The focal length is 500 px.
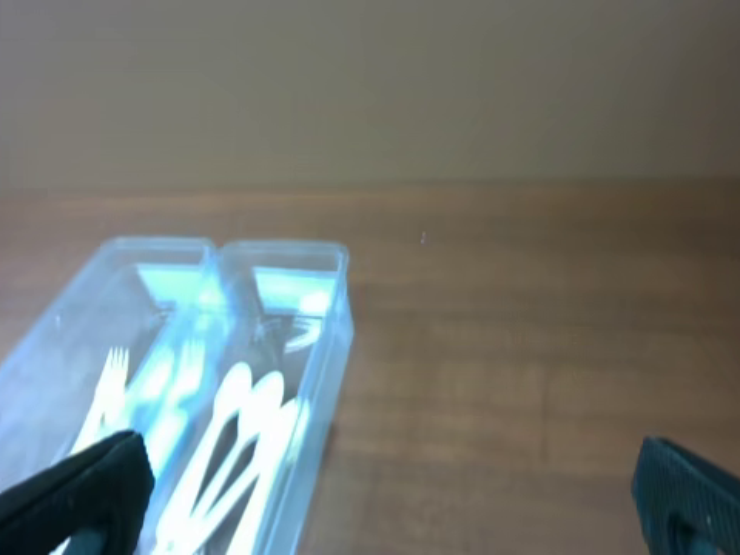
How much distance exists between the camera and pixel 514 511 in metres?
0.368

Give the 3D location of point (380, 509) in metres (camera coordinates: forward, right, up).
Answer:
(0.385, 0.008, -0.179)

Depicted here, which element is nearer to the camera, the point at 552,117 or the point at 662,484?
the point at 662,484

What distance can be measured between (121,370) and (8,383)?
0.351 ft

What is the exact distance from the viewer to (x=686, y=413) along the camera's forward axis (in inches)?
15.74

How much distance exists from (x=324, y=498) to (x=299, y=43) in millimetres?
471

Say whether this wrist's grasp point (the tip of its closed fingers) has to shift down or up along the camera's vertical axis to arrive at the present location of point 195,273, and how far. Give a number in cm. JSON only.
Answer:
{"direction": "up", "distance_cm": 3.9}

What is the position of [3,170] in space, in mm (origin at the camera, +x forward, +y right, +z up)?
(785, -561, 165)

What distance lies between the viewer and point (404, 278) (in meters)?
0.559

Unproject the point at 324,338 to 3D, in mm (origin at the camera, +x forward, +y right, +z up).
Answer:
(413, -37, -50)

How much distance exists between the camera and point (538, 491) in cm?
37.6

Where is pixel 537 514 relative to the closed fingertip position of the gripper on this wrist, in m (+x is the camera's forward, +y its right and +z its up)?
(0.270, 0.120, -0.141)

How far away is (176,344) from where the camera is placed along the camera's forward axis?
1.664ft

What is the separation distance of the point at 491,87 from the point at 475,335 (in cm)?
28.6

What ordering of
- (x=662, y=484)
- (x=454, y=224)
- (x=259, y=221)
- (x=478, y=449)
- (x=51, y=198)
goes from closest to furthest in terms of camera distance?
1. (x=662, y=484)
2. (x=478, y=449)
3. (x=454, y=224)
4. (x=259, y=221)
5. (x=51, y=198)

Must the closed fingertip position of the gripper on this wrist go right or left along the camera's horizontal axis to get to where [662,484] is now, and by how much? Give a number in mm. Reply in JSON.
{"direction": "right", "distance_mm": 46}

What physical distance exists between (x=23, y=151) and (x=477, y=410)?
0.746 meters

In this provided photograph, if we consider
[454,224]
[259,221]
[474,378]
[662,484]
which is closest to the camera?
[662,484]

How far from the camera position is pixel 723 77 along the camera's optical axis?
0.512 metres

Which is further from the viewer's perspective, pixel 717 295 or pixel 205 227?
pixel 205 227

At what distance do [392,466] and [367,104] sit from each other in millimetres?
414

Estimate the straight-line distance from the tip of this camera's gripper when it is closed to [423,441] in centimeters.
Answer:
34.3

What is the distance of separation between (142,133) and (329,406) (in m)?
0.478

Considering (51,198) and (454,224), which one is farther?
(51,198)

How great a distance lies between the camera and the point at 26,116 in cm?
70.1

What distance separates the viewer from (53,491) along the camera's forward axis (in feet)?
0.234

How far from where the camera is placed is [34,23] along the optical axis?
60.0cm
